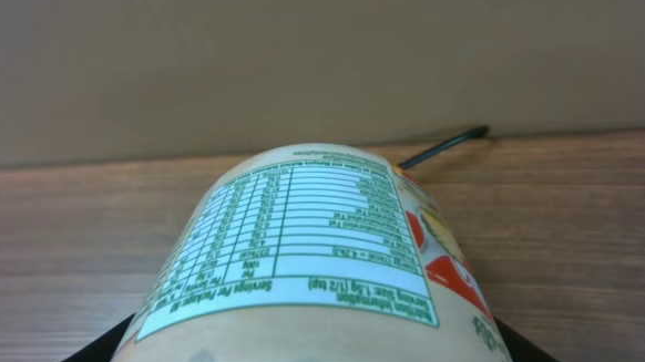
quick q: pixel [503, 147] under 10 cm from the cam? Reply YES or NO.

NO

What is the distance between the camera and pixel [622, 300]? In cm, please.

20 cm

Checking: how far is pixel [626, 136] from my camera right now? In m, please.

0.25 m

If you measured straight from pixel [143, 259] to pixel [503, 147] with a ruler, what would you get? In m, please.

0.27 m

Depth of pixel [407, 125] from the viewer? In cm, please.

25 cm

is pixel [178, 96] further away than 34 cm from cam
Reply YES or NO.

NO

